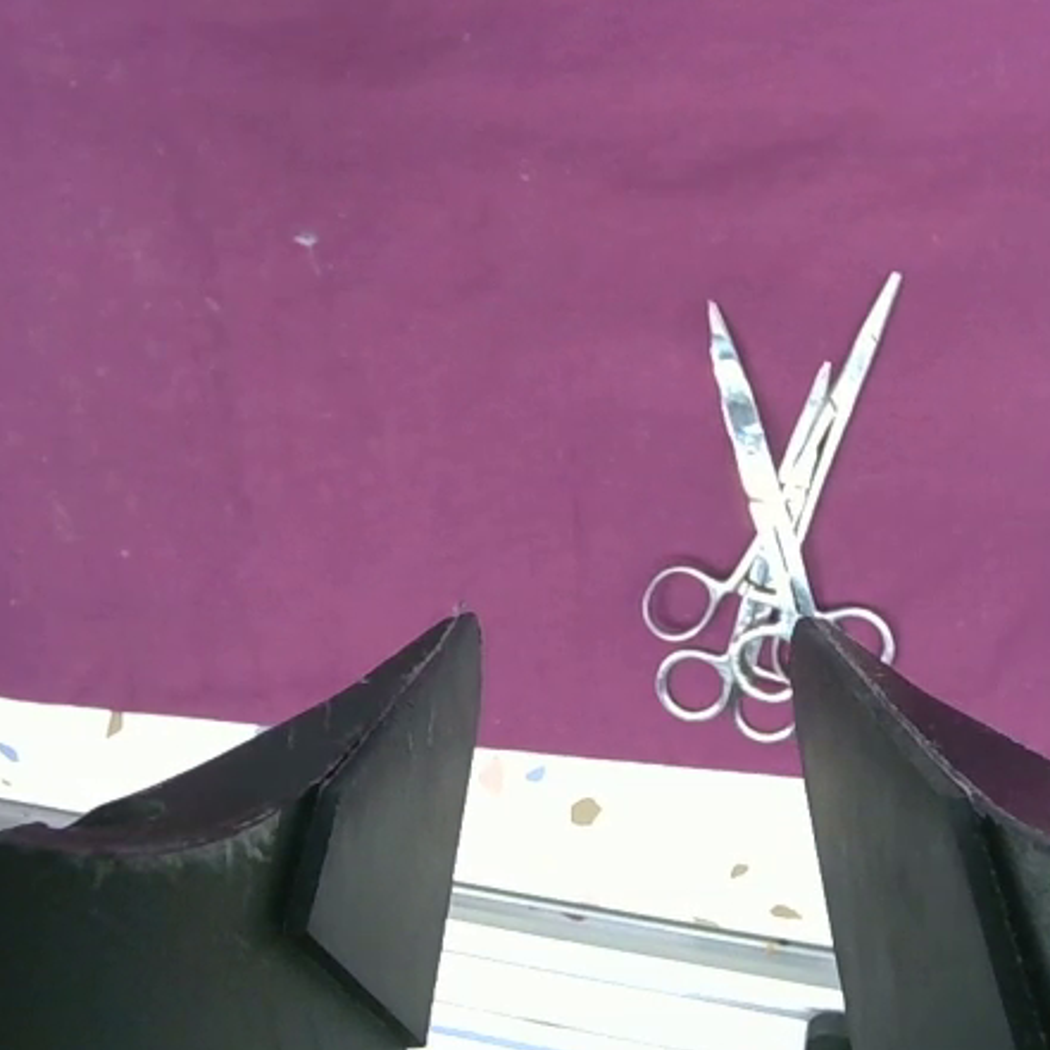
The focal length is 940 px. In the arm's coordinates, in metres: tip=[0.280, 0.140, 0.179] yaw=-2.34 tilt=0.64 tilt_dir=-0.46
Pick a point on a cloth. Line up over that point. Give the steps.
Cloth: at (294, 267)
Where the gripper would land: (749, 448)
Error right in the image ≈ -0.158 m
Error up in the image ≈ 0.057 m
Image right, in the arm's axes = (cos(yaw), sin(yaw)) = (cos(-2.34), sin(-2.34)) = (-0.696, -0.718)
Image up, in the arm's axes = (-sin(yaw), cos(yaw)) = (0.718, -0.696)
Move = error right × image right + error up × image up = -0.158 × (-0.696, -0.718) + 0.057 × (0.718, -0.696) = (0.151, 0.074) m
Target = tip + move = (0.280, 0.140) + (0.151, 0.074) = (0.431, 0.214) m
Distance to move = √(0.151² + 0.074²) = 0.168 m
Already lined up (within 0.02 m)? 0.168 ≥ 0.02, so no
